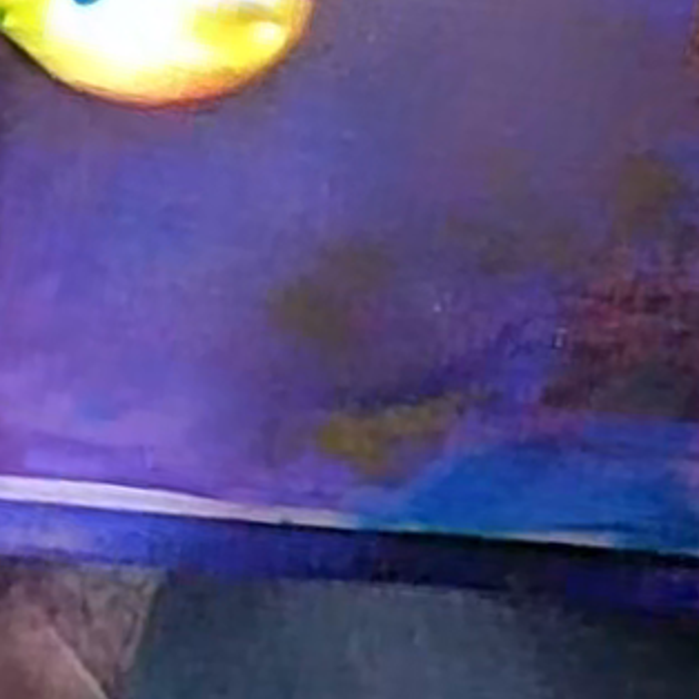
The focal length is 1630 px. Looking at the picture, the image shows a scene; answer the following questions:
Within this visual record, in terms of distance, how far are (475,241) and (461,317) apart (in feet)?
0.06

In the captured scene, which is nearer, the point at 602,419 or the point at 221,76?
the point at 221,76

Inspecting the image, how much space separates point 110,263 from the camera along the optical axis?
418 millimetres

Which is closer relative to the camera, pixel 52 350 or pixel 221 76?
pixel 221 76

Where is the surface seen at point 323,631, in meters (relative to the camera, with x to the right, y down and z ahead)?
(-0.006, 0.071, 0.424)

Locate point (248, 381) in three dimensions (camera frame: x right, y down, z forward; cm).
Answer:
(-2.5, 0.8, 40.6)

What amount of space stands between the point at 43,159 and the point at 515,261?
0.414 ft

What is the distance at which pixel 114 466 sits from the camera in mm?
406

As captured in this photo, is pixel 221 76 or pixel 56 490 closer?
pixel 221 76

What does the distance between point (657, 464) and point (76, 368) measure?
14.6cm

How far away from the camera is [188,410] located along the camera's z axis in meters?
0.41

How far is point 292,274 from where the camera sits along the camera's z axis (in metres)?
0.41

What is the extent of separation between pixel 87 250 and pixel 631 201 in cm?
13.9

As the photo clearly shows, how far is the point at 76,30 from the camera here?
0.31 m

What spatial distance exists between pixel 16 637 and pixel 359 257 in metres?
0.55

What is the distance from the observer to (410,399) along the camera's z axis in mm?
402

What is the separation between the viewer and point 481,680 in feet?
1.37

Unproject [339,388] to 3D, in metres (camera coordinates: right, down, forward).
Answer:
(-0.002, 0.009, 0.404)

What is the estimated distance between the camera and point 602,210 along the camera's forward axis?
1.330 ft

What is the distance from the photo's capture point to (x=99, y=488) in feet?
1.33

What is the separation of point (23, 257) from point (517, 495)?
0.14m
